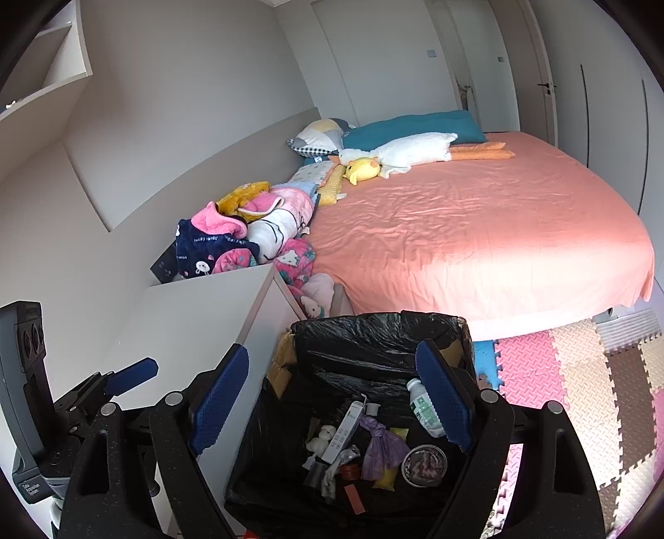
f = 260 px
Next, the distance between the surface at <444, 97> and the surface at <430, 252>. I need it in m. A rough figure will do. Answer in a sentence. The distance of the surface at <444, 97> from the surface at <430, 252> is about 2.49 m.
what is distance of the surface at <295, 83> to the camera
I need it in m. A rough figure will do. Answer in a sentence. Seen from the camera, the surface at <295, 83> lies at a depth of 1.92 m.
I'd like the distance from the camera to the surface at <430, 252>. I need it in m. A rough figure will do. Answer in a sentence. The surface at <430, 252> appears at a camera distance of 0.80 m.
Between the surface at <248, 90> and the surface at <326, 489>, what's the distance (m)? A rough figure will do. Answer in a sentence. The 3D distance between the surface at <248, 90> and the surface at <326, 489> comes to 1.88 m.
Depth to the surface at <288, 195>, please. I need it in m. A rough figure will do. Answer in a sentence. Along the camera's viewing axis, the surface at <288, 195> is 1.03 m out.
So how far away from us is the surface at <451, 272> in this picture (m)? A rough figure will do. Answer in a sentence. The distance between the lens and the surface at <451, 272> is 0.75 m.
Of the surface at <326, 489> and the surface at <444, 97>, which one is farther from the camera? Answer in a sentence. Of the surface at <444, 97> and the surface at <326, 489>, the one farther from the camera is the surface at <444, 97>.
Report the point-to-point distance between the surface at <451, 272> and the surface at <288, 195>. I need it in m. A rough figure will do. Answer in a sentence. distance from the surface at <451, 272> to the surface at <288, 195> is roughly 0.71 m
